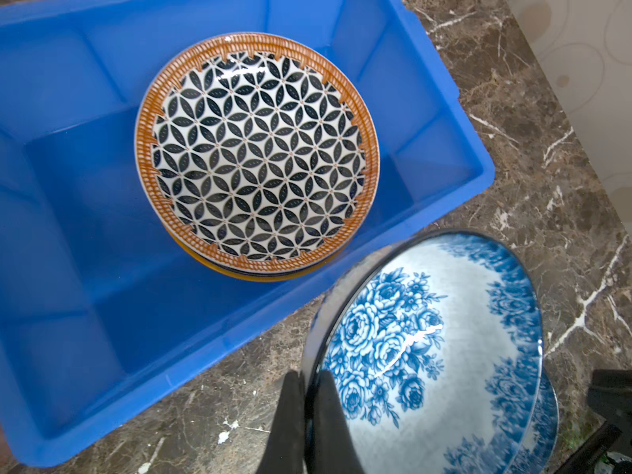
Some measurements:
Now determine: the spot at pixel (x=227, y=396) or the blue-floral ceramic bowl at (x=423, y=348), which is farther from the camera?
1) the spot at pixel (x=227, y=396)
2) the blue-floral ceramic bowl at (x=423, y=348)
1
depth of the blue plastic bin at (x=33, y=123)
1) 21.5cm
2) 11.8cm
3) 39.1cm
1
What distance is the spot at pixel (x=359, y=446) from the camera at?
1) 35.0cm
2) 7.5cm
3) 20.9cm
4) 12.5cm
4
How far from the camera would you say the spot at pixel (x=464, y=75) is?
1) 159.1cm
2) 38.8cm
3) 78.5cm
2
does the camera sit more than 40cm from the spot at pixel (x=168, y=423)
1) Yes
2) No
2
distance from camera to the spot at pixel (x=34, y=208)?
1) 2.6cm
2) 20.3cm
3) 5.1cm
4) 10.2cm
2
